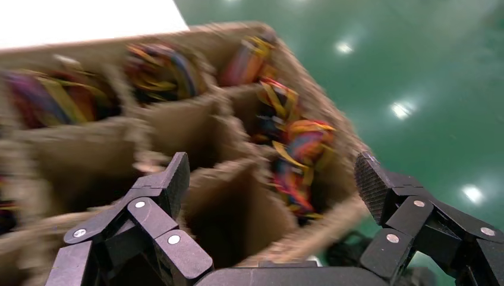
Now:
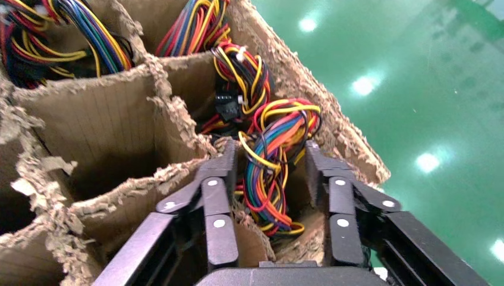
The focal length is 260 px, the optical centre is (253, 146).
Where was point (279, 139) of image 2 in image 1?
[302, 147]
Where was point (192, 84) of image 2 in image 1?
[242, 106]
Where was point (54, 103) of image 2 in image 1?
[158, 116]
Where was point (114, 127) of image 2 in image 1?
[188, 133]
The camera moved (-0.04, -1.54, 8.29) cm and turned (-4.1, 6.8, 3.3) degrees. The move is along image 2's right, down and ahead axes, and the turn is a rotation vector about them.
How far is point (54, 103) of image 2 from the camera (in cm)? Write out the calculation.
Match in image 1: (158, 116)
Lens distortion: small
Corrected for the turn = (158, 116) rotated by (4.1, -6.8, -3.3) degrees = (118, 102)
Disparity in x = 118 - 54 = 64 px
Pixels from centre = 118 - 253 = -135 px
Depth = (focal length * move right - pixels from centre * move ahead) / disparity = (260 * (-0.04) - (-135) * 8.29) / 64 = (-10.4 - (-1119.15)) / 64 = 1108.75 / 64 = 17.3 cm
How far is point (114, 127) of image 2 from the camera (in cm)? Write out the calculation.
Match in image 1: (188, 133)
Lens distortion: small
Corrected for the turn = (188, 133) rotated by (4.1, -6.8, -3.3) degrees = (152, 118)
Disparity in x = 152 - 114 = 38 px
Pixels from centre = 152 - 253 = -101 px
Depth = (focal length * move right - pixels from centre * move ahead) / disparity = (260 * (-0.04) - (-101) * 8.29) / 38 = (-10.4 - (-837.29)) / 38 = 826.89 / 38 = 21.8 cm
